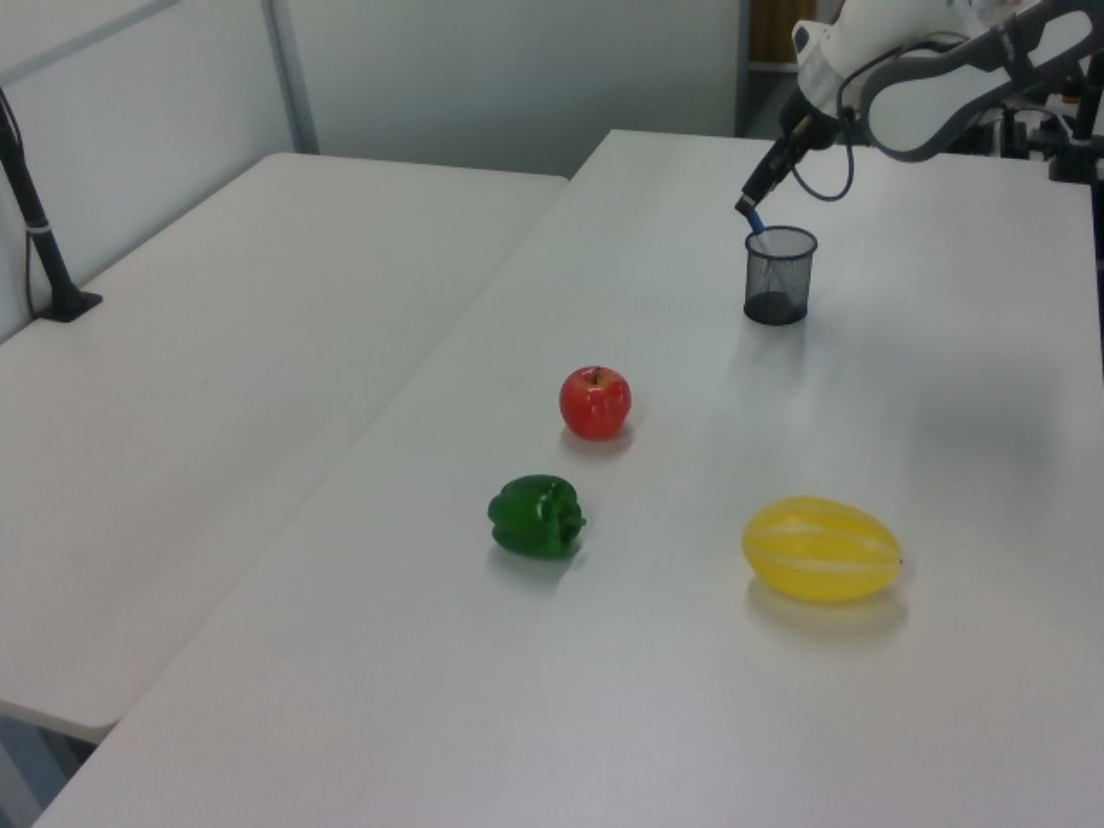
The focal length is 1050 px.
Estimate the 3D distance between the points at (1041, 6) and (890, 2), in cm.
16.1
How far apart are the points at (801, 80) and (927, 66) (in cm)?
19.3
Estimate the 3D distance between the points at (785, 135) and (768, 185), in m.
0.058
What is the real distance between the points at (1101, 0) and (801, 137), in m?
0.356
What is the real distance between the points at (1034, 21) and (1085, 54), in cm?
5.2
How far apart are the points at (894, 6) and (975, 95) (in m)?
0.139
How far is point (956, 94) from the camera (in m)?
0.969
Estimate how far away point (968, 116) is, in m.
0.978
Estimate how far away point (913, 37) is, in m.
1.055
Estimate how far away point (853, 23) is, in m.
1.069
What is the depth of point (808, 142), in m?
1.186
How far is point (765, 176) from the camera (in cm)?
120.7
